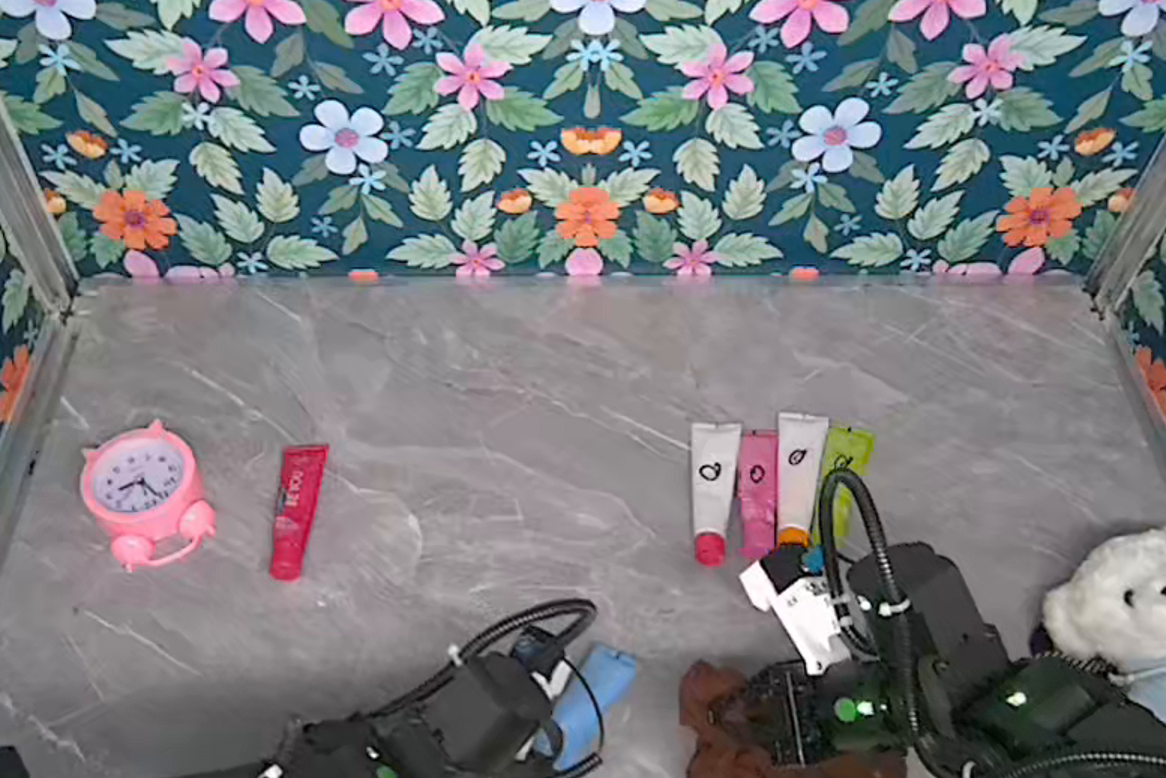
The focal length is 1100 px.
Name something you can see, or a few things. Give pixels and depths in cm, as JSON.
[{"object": "magenta toothpaste tube", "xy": [303, 470], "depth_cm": 105.5}, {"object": "pink alarm clock", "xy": [143, 485], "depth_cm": 102.6}]
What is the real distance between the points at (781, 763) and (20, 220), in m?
0.930
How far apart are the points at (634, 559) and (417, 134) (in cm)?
47.4
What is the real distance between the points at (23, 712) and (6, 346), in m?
0.423
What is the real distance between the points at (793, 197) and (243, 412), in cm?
61.8
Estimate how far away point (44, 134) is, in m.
1.113
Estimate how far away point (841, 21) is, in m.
1.011
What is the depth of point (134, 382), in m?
1.154
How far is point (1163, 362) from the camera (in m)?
1.175
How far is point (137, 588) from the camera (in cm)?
99.2
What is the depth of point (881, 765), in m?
0.725
